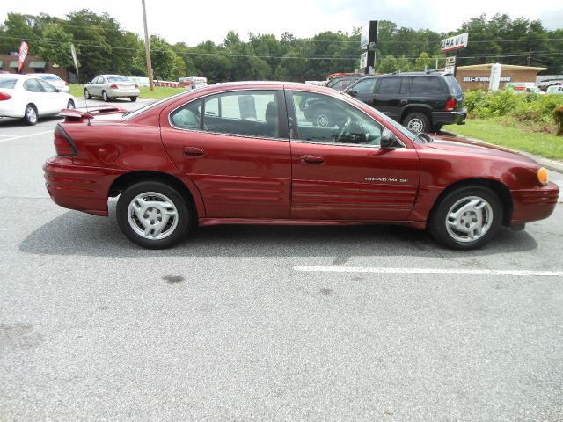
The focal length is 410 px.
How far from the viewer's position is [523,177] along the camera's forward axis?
4.18 m

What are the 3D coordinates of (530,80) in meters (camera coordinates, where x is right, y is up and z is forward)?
(45.82, 24.00, 75.50)

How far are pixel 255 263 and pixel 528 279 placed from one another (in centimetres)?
247

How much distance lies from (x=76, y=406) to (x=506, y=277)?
350 centimetres

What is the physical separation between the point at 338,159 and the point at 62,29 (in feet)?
285

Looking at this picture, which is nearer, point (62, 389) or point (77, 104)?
point (62, 389)

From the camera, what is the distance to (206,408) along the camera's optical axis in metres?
2.09

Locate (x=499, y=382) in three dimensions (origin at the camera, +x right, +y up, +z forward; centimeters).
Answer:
(124, -98, 234)

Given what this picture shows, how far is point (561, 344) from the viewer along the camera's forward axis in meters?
2.72

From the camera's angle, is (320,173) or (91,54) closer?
(320,173)

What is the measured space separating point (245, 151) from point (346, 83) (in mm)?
14947

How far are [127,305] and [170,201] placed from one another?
124 cm

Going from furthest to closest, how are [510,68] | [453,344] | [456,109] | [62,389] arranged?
[510,68] > [456,109] > [453,344] > [62,389]

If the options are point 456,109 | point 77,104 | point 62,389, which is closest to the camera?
point 62,389

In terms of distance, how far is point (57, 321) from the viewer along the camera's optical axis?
9.29 ft

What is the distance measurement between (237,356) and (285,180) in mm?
1900

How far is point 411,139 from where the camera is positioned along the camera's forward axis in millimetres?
4145

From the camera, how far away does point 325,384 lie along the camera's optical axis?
2289mm

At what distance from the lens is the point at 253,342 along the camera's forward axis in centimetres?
266

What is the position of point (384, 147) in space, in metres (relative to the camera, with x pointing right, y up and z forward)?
(1.00, 0.62, 3.97)

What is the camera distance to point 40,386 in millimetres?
2211

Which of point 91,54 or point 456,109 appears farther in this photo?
point 91,54

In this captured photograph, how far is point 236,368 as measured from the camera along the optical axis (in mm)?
2400
